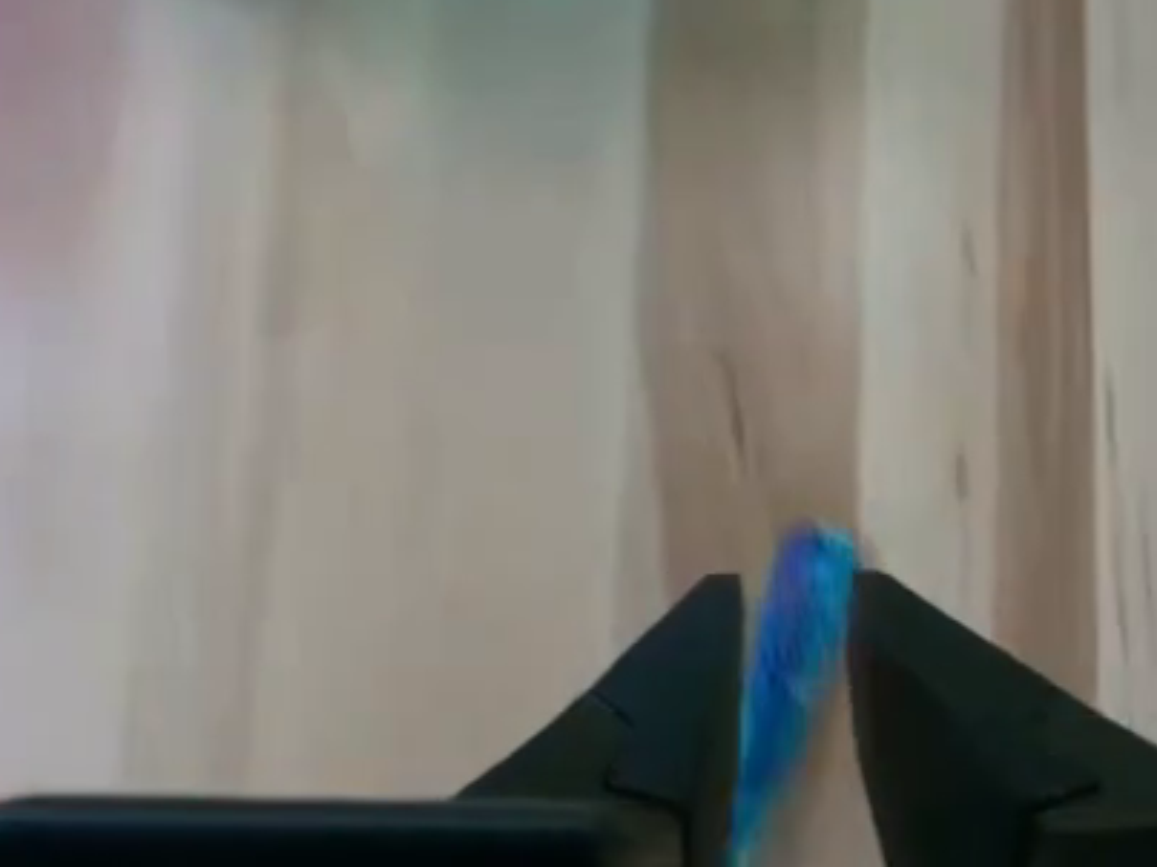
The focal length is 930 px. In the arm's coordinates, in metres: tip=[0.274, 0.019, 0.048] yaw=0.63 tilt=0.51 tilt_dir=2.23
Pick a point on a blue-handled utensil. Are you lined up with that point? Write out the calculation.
Blue-handled utensil: pixel (785, 661)
Where the gripper would land: (785, 615)
Offset right in the picture ~ 0.000 m
Offset up in the picture ~ -0.009 m
Picture right, in the arm's axes = (cos(yaw), sin(yaw)) = (cos(0.63), sin(0.63)) = (0.808, 0.589)
Picture up, in the arm's axes = (-sin(yaw), cos(yaw)) = (-0.589, 0.808)
Move = offset right * picture right + offset up * picture up = 0.000 * (0.808, 0.589) + (-0.009) * (-0.589, 0.808) = (0.005, -0.007) m
New position = tip + move = (0.274, 0.019) + (0.005, -0.007) = (0.279, 0.012) m
Distance to move = sqrt(0.005**2 + (-0.007)**2) = 0.009 m
Lined up (within 0.02 m)? 0.009 < 0.02, so yes
